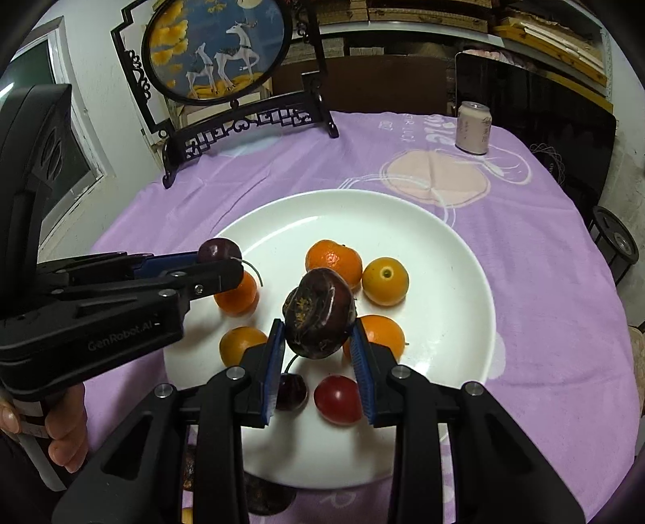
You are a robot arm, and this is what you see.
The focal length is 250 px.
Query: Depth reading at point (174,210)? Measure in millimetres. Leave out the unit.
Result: 343
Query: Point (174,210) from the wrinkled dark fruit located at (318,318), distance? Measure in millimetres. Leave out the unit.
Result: 349
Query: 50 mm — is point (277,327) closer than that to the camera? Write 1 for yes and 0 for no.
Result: 0
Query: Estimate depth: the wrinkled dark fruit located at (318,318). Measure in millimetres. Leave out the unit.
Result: 103
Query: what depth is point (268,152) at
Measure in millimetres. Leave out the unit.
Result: 446
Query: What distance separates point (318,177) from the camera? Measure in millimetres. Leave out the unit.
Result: 343
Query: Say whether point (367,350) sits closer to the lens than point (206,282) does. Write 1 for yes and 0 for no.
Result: 1
